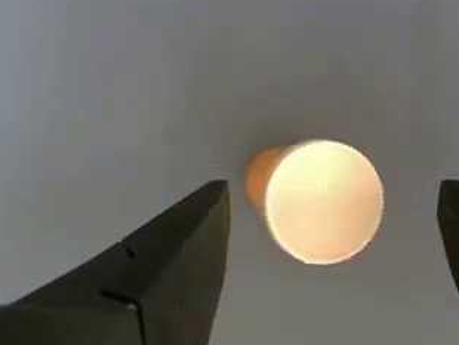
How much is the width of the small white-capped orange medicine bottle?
2.6 centimeters
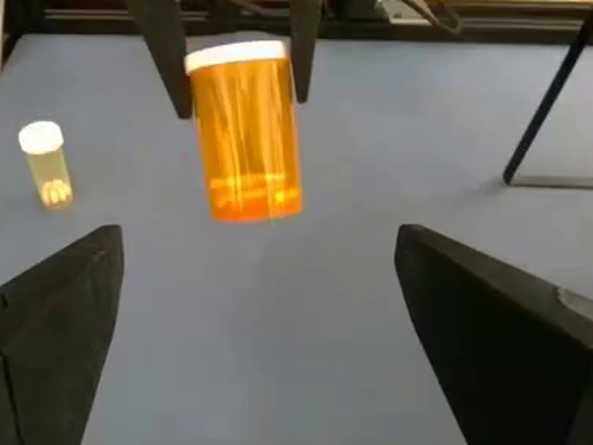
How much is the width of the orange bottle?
3.7 centimeters
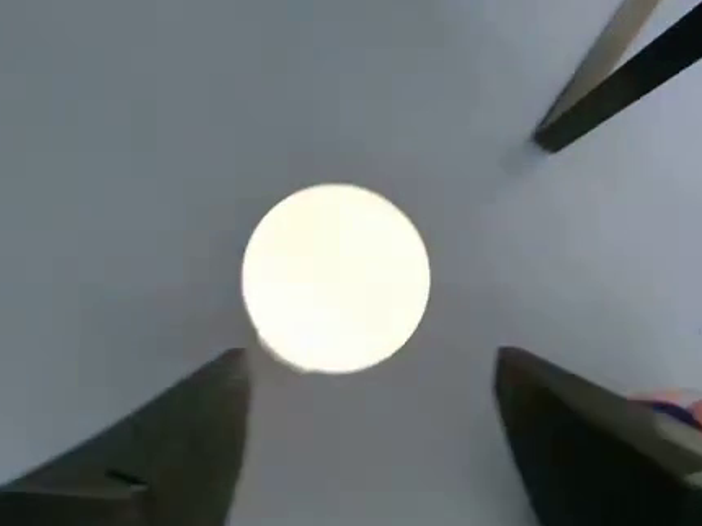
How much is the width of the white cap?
4.5 centimeters
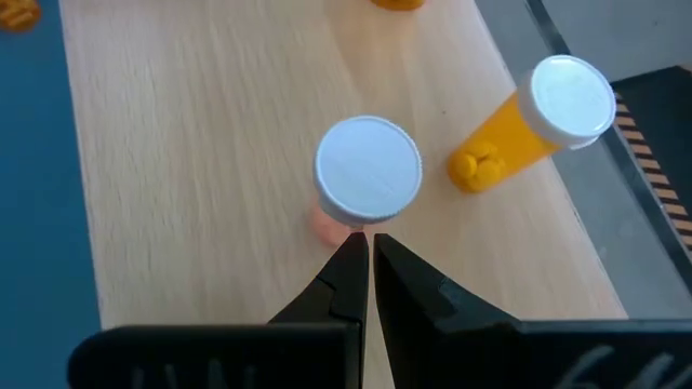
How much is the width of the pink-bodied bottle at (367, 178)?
2.7 centimeters
